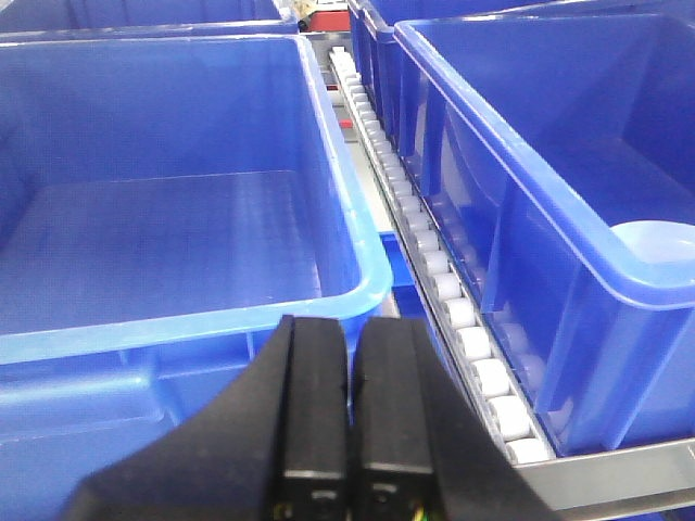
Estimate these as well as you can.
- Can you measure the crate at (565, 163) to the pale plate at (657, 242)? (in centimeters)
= 18.6
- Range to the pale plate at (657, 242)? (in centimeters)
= 53.0
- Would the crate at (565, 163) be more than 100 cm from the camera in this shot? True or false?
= false
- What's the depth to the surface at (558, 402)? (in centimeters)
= 35.7
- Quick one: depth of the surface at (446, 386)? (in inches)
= 3.8
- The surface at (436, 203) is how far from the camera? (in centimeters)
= 60.2
